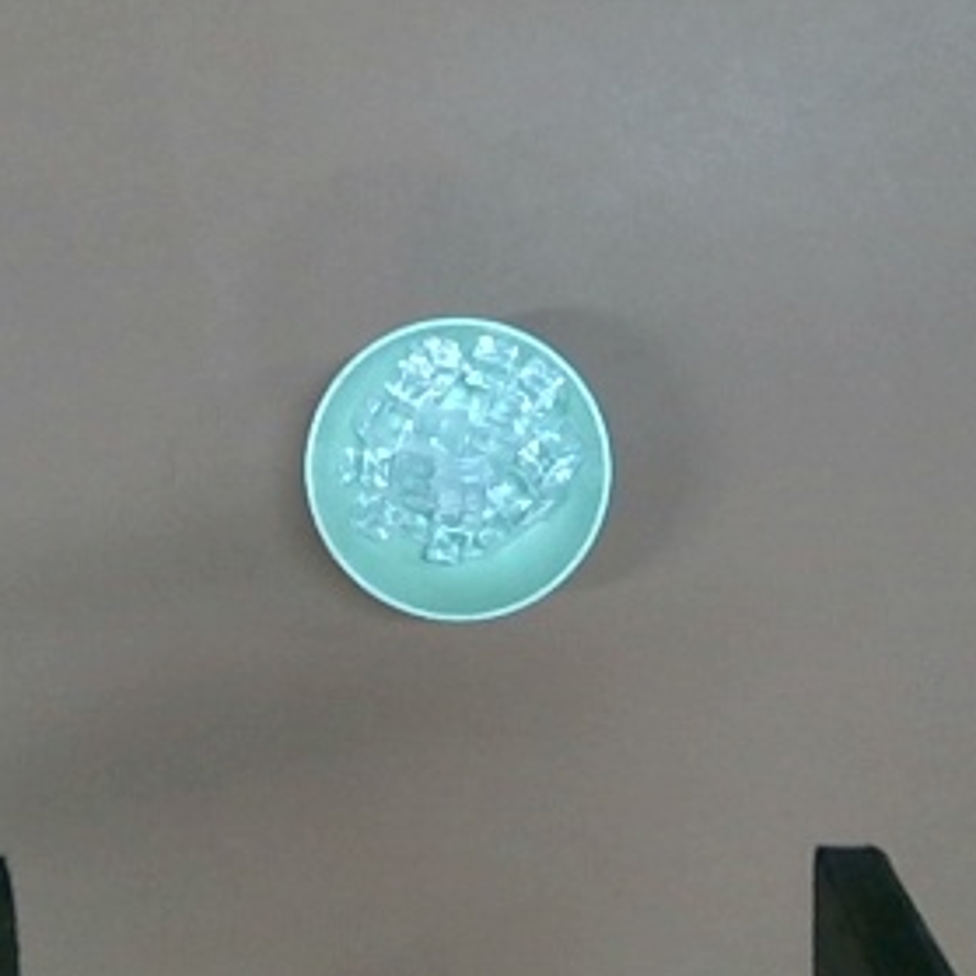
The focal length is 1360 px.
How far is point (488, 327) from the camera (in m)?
0.609
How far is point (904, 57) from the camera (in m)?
0.632
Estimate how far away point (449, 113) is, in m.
0.639
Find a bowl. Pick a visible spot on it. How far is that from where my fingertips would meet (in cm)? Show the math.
Where the fingertips would meet: pixel (415, 876), depth ≈ 16.4 cm
Bowl: pixel (341, 533), depth ≈ 62.5 cm
Forward = object depth − fingertip depth = 62.5 − 16.4 = 46.1 cm
Right of the fingertips ≈ -6.5 cm
Down from the fingertips ≈ 0.9 cm
Total distance = √(forward² + right² + down²) = √(46.1² + (-6.5)² + 0.9²) = 46.6 cm
